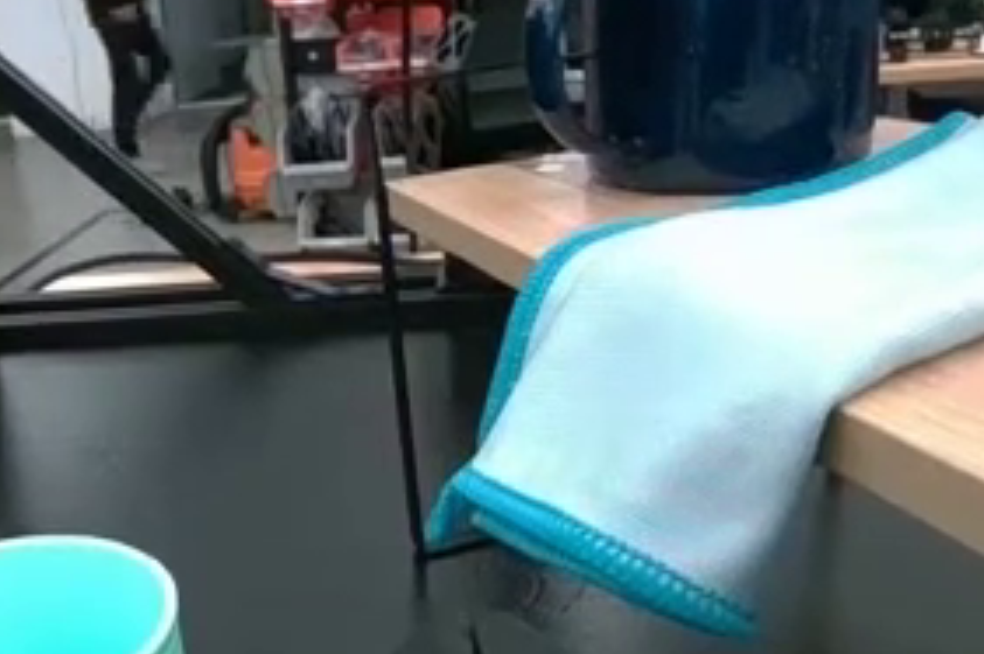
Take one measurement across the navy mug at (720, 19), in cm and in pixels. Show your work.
Actual size ≈ 10.4 cm
Edges: (530, 19), (880, 19)
Size in the image = 880 − 530 = 350 px
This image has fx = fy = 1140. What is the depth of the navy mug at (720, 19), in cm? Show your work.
Depth = focal length × actual size / size in the image = 1140 × 10.4 / 350 = 33.9 cm
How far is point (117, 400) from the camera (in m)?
0.662
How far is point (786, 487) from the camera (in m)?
0.195
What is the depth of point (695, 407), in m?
0.206
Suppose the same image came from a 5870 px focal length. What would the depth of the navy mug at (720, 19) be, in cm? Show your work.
Depth = focal length × actual size / size in the image = 5870 × 10.4 / 350 = 174.4 cm
